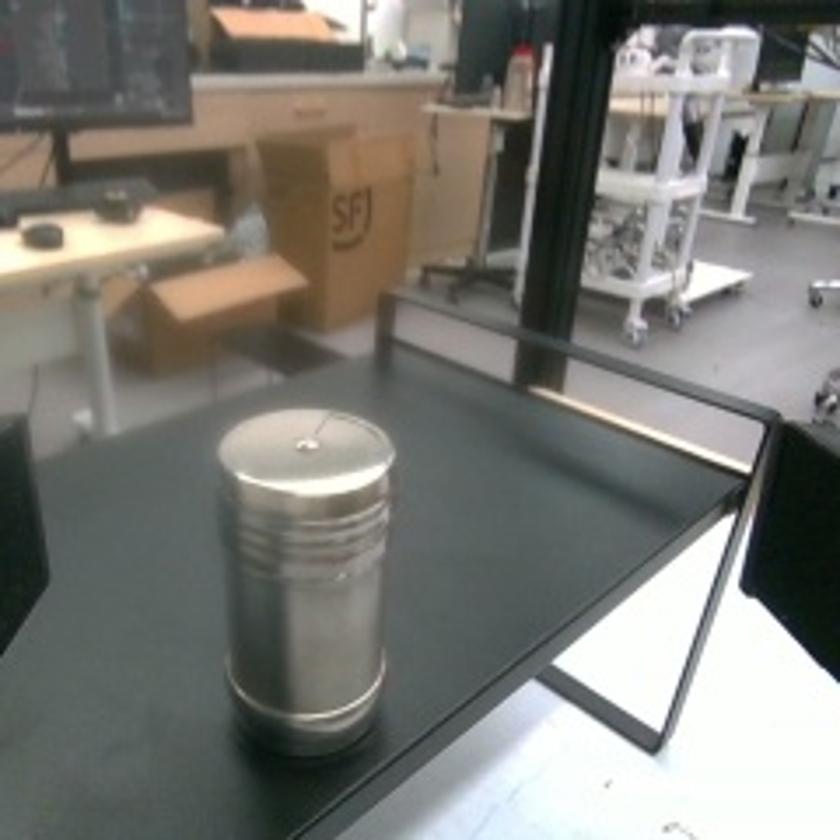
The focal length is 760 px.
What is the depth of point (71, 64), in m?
1.522
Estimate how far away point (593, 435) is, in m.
0.345
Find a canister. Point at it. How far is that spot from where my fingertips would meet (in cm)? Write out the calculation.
Where the fingertips would meet: at (380, 471), depth ≈ 11.4 cm
Canister: at (306, 579), depth ≈ 16.5 cm
Forward = object depth - fingertip depth = 16.5 - 11.4 = 5.1 cm
Right of the fingertips ≈ -1.2 cm
Down from the fingertips ≈ 2.7 cm
Distance = sqrt(forward^2 + right^2 + down^2) = sqrt(5.1^2 + (-1.2)^2 + 2.7^2) = 5.9 cm
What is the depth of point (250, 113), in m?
2.591
